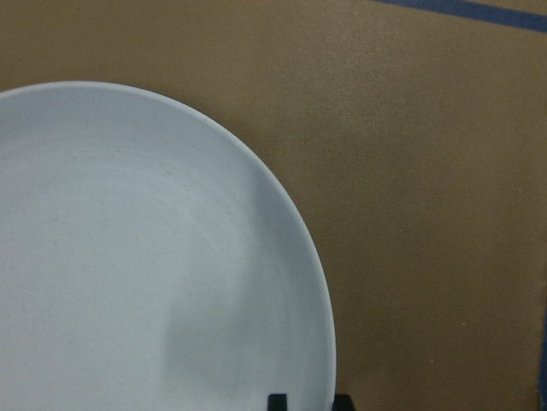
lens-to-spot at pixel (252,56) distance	0.21m.
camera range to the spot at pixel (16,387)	0.18m.
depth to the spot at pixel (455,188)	0.19m.
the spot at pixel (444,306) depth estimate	0.18m.
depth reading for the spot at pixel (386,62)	0.20m.
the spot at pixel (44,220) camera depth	0.19m.
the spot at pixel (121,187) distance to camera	0.19m.
